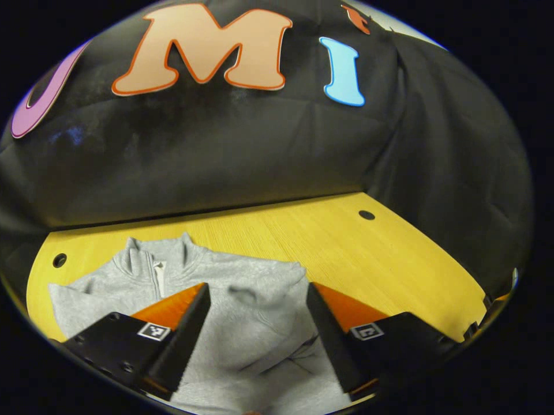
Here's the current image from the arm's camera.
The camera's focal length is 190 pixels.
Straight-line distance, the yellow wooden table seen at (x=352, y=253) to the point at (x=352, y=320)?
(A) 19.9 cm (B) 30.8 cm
B
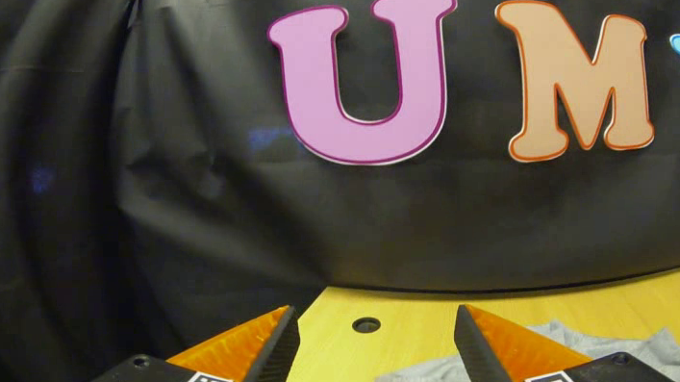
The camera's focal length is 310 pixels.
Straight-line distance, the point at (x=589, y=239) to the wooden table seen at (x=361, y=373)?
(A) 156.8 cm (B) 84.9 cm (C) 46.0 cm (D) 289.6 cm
C
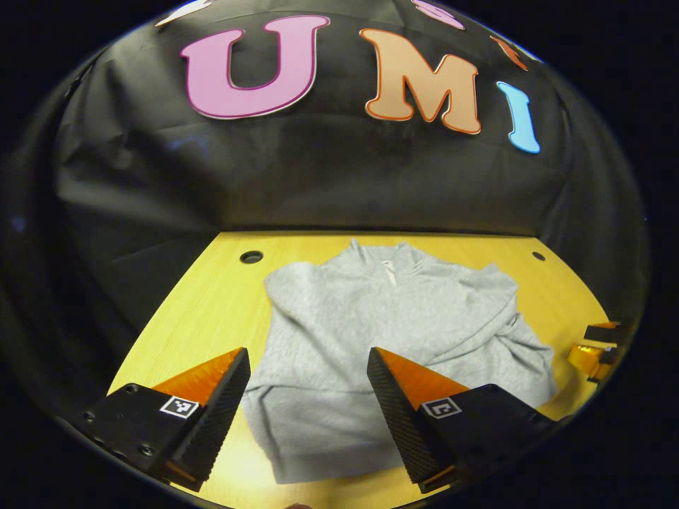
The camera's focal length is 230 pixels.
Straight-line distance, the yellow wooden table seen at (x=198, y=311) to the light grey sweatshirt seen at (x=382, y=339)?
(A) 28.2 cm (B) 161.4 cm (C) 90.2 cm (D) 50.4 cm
A
